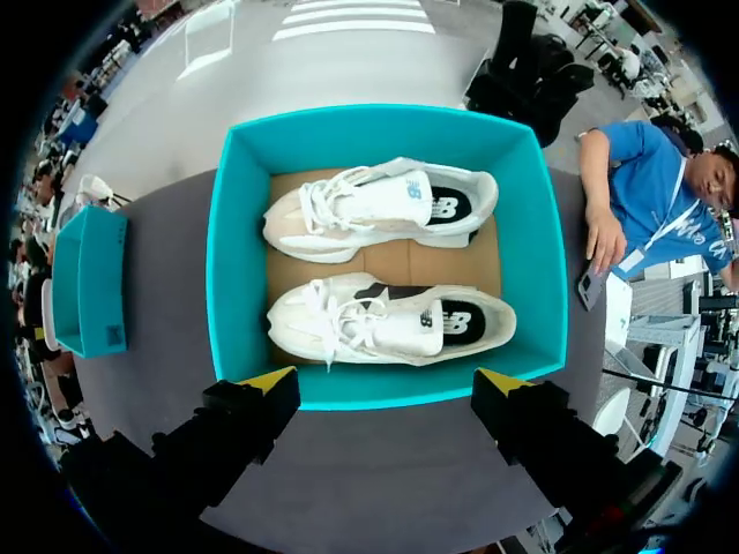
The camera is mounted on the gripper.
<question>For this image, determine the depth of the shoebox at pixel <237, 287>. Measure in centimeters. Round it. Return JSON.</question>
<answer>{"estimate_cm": 23}</answer>
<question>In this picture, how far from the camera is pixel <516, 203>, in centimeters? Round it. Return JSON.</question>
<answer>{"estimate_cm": 29}</answer>
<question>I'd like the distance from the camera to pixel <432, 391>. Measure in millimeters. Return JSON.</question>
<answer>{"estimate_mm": 206}</answer>
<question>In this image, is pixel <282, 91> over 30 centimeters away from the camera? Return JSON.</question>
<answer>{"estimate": true}</answer>
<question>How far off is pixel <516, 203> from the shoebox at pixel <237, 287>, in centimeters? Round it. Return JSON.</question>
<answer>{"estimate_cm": 37}</answer>
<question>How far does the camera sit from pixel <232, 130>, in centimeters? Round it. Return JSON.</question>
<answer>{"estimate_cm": 19}</answer>
